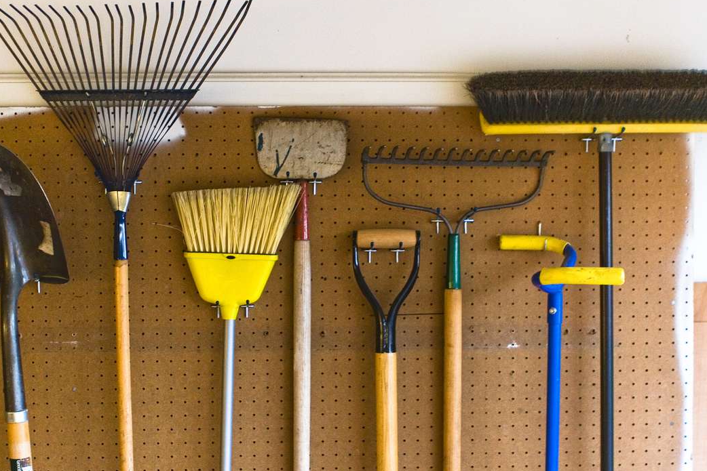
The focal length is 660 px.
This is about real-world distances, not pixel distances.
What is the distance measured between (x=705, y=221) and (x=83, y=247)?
4.89 ft

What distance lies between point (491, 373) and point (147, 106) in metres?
1.01

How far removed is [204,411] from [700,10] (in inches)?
59.8

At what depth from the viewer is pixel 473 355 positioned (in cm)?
156

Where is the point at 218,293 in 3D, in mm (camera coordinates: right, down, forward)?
(-306, 131, 1492)

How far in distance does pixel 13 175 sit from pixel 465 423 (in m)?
1.17

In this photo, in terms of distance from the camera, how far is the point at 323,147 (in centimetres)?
151

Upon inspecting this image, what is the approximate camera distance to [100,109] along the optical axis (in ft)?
4.90

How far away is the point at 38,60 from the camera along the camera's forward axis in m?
1.50

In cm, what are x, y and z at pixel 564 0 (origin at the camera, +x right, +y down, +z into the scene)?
(50, -56, 158)

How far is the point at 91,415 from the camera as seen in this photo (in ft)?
5.06

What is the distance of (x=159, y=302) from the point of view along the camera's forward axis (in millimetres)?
1545

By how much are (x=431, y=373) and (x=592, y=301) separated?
42 cm

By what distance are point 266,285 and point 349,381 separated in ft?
0.98

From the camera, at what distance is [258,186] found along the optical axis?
1.54 meters

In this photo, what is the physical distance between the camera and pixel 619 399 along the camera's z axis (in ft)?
5.16

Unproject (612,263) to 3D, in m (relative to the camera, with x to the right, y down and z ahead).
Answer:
(0.60, 0.07, 1.55)

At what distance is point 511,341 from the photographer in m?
1.56
